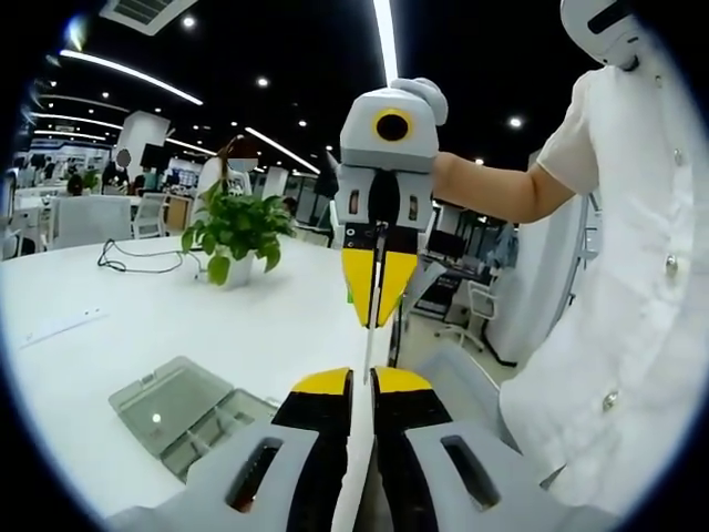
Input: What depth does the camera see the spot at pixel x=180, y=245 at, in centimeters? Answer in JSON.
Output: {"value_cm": 86.2}
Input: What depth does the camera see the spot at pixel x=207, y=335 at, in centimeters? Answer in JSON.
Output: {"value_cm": 38.5}
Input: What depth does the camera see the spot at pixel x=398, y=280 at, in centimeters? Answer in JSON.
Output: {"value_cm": 13.8}
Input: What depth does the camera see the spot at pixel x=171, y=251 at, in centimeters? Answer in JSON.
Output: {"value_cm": 75.1}
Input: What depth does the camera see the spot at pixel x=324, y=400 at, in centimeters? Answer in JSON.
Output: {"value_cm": 7.6}
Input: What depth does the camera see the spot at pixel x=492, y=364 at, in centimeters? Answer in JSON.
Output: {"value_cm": 200.2}
